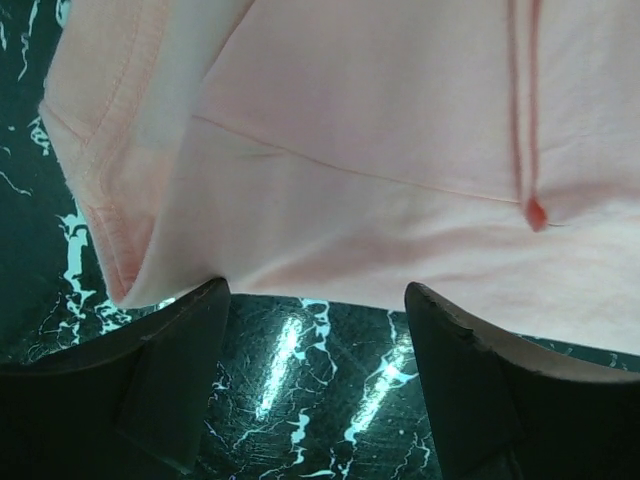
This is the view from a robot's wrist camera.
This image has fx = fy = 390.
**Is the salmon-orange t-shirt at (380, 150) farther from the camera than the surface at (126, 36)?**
yes

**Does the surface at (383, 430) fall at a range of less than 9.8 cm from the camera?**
no

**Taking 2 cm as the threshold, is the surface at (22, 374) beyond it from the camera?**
yes

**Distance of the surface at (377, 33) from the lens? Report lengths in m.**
about 0.128 m

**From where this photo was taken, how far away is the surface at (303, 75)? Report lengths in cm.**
about 13.3 cm

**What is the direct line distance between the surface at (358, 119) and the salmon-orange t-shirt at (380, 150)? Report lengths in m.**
about 0.015 m

